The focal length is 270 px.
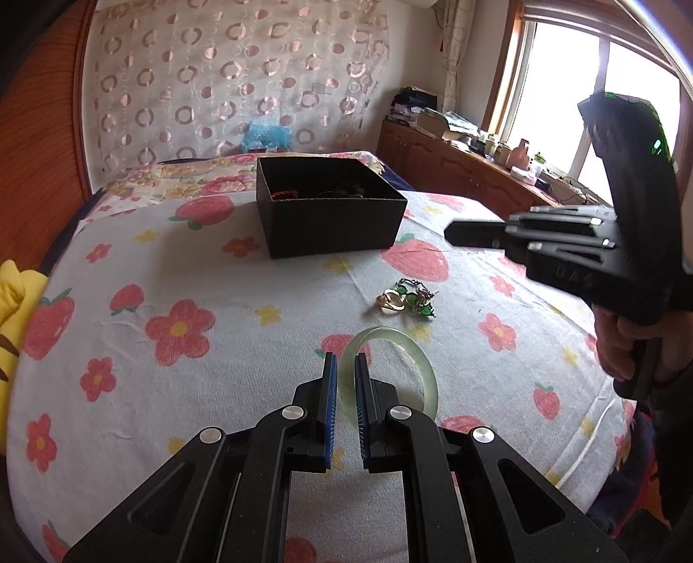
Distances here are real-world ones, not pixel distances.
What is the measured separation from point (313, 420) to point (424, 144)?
197.6 cm

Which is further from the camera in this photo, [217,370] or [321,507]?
[217,370]

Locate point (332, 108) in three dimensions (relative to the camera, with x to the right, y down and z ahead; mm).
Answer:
(-106, -1451, 1703)

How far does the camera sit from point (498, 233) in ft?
0.45

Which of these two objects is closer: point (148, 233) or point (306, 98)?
point (148, 233)

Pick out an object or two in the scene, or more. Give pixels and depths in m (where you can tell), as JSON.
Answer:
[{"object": "pale green jade bangle", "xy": [418, 362]}, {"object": "cluttered wooden cabinet", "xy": [455, 167], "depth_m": 1.429}, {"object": "open black box", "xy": [334, 230], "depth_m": 0.228}, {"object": "gold ring", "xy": [390, 302]}]

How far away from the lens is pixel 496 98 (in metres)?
1.31

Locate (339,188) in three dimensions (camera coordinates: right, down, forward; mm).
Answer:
(-8, -137, 323)

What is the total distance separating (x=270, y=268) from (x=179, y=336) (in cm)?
9.5

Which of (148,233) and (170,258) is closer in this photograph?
(170,258)

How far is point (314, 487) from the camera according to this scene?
108 millimetres

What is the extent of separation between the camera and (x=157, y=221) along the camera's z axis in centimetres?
24.4

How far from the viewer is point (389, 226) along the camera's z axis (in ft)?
0.81

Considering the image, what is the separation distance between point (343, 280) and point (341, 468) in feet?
0.48

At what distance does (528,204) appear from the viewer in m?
1.05

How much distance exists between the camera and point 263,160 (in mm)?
265

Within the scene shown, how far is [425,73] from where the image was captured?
165.3cm

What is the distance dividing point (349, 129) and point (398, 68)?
734mm
